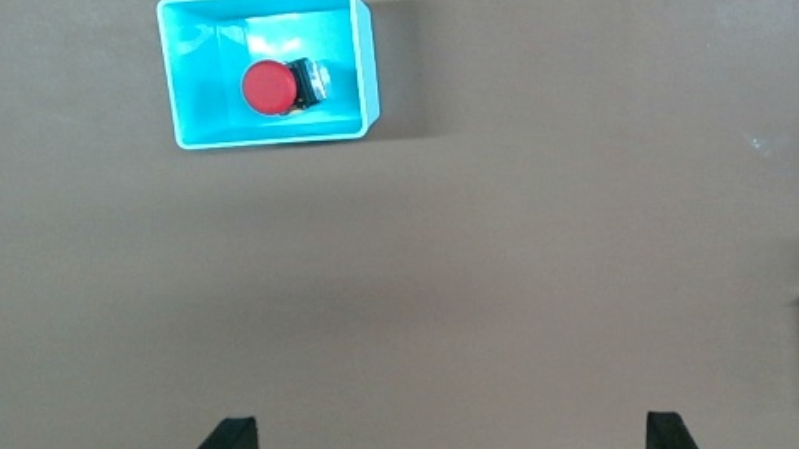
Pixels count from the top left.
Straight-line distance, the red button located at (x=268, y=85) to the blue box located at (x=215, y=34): 11 cm.
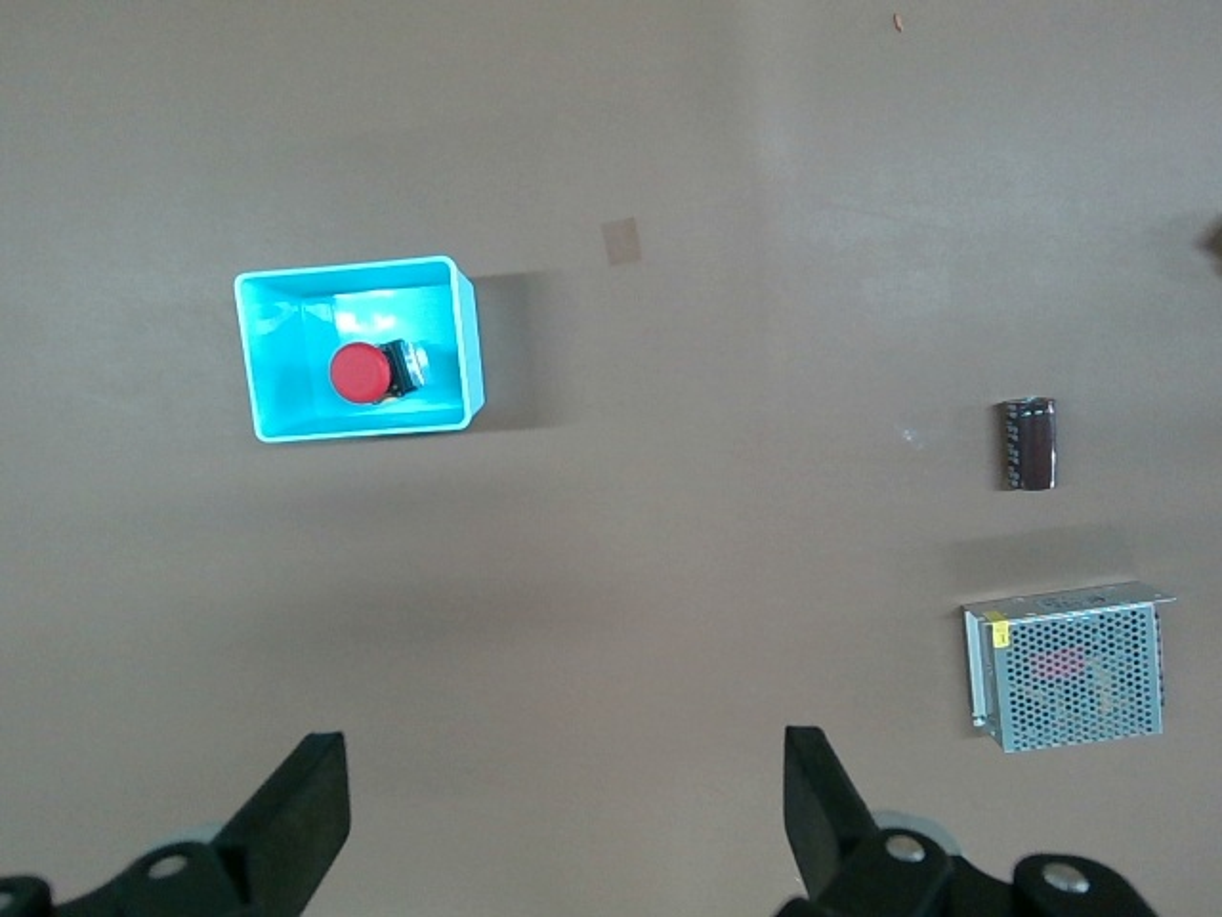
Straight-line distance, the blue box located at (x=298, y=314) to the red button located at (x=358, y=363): 11 cm.
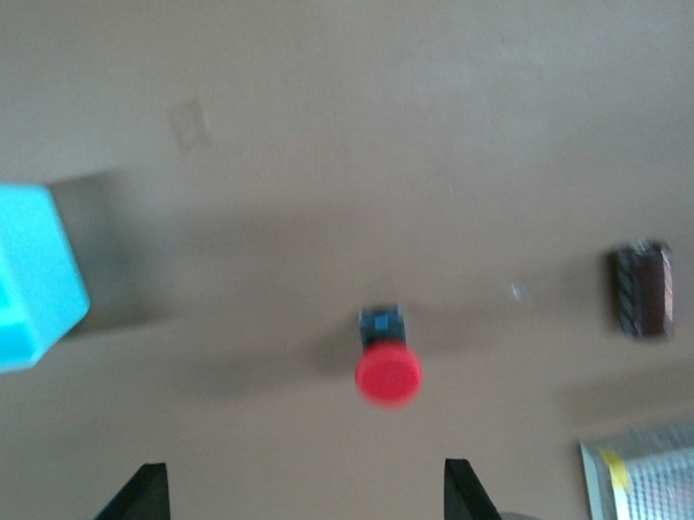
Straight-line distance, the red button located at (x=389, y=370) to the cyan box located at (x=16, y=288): 22 cm.
